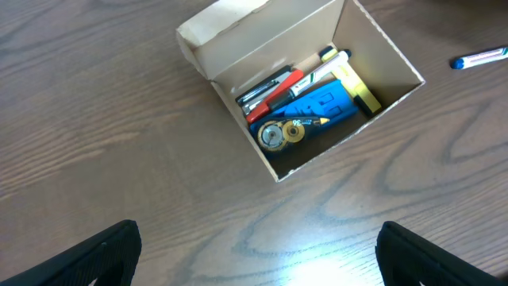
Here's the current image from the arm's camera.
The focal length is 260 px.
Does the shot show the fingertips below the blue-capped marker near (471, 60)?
Yes.
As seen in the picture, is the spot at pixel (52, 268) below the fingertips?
Yes.
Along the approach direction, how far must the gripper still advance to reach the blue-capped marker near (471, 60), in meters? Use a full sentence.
The blue-capped marker near (471, 60) lies ahead of the gripper tips, along the gripper axis, by 0.296 meters.
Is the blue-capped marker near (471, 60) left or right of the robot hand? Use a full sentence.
To bring the tool in line with the blue-capped marker near (471, 60), nudge it right.
